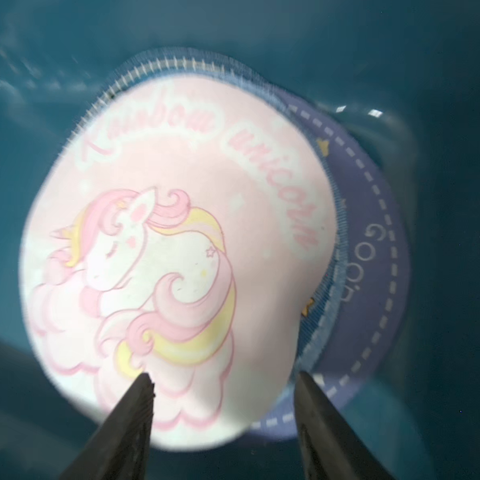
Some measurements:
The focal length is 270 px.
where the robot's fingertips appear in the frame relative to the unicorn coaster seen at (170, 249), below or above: below
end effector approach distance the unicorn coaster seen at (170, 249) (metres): 0.057
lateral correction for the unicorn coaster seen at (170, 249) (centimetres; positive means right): -2.9
